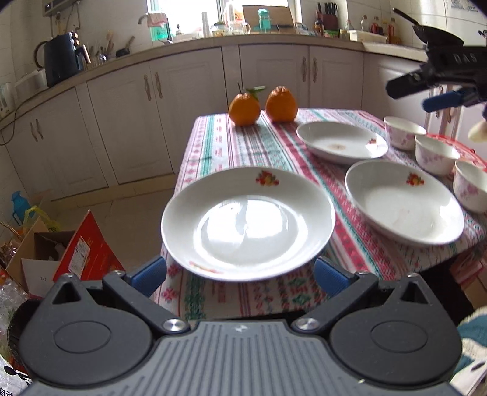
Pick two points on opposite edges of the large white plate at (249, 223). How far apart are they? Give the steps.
Physical span: about 17.6 cm
Opposite edges: (161, 224), (334, 224)
Apparent span = 334 - 161 = 173 px
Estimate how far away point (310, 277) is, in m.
0.197
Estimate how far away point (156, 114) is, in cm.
109.2
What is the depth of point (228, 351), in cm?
4.9
